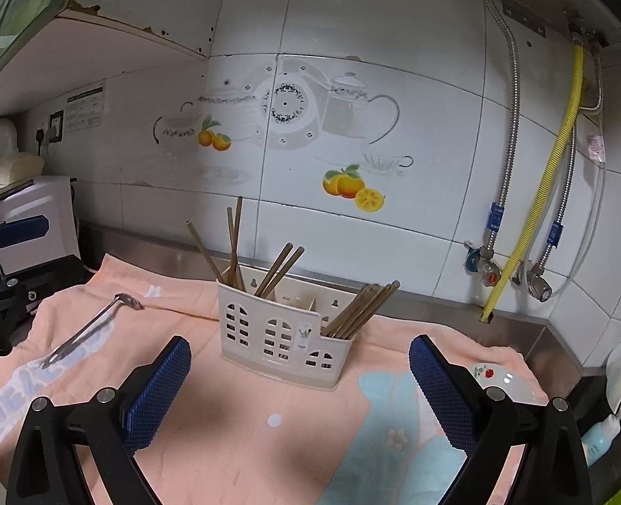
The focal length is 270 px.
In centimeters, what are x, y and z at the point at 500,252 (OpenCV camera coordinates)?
(34.2, -0.4, 40.0)

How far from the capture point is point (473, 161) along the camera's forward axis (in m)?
0.36

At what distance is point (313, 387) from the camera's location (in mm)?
372

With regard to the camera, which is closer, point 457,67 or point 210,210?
point 457,67

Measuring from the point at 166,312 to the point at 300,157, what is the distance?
0.37 m

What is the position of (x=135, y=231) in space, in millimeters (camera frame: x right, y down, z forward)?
(-382, -50, 506)

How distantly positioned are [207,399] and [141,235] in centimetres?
37.3

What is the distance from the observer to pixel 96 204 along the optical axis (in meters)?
0.50

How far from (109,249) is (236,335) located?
0.40m

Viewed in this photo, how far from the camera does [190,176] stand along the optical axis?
442 mm

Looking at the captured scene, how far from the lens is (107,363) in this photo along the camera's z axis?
31.0cm

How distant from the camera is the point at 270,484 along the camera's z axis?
22.1 cm

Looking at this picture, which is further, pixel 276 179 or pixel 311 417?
pixel 276 179

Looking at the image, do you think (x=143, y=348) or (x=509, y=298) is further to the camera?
(x=509, y=298)

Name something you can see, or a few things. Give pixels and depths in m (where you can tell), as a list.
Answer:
- metal spoon (126, 299): 0.420 m
- peach towel (254, 447): 0.265 m
- yellow hose (538, 200)
- white utensil holder (285, 337): 0.343 m

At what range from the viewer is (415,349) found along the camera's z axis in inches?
4.20

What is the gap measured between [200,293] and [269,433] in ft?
0.91

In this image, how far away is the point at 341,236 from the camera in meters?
0.44
